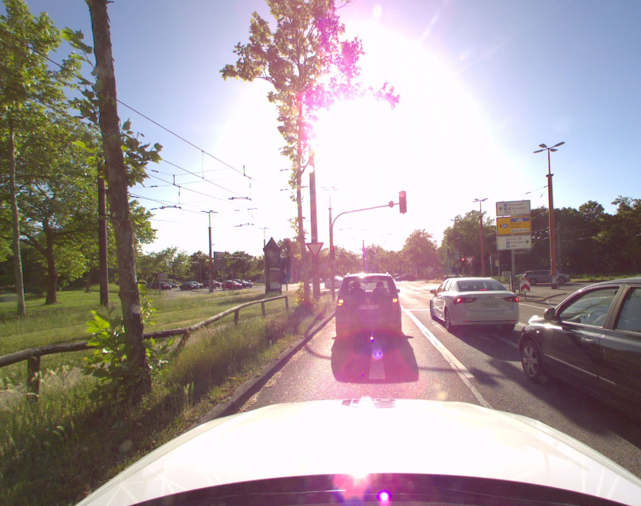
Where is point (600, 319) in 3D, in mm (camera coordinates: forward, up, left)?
(2999, -675, -2898)

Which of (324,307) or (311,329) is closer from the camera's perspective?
(311,329)

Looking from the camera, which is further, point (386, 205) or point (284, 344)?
point (386, 205)

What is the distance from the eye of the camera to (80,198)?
78.1 ft

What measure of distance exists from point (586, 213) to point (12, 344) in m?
79.8

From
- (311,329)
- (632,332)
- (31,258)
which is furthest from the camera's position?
(31,258)

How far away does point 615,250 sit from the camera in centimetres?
5515

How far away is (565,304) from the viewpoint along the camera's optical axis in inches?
146

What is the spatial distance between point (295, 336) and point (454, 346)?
3.59m

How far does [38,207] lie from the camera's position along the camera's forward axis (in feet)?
86.6

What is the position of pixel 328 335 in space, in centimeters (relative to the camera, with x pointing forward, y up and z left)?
(863, -216, -25)

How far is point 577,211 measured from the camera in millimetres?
60924

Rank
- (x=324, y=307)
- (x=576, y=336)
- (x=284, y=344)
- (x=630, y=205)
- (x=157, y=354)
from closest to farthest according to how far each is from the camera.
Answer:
1. (x=576, y=336)
2. (x=157, y=354)
3. (x=284, y=344)
4. (x=324, y=307)
5. (x=630, y=205)

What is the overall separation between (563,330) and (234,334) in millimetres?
5457

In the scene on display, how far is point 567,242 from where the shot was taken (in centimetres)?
5384

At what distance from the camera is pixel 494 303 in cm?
765

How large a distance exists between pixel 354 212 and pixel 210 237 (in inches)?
1614

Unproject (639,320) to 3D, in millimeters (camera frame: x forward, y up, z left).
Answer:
(2737, -636, -3069)

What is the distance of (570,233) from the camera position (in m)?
53.8

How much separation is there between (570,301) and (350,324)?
16.4 feet

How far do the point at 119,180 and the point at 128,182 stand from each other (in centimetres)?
10

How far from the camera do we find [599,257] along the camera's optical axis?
55639 mm
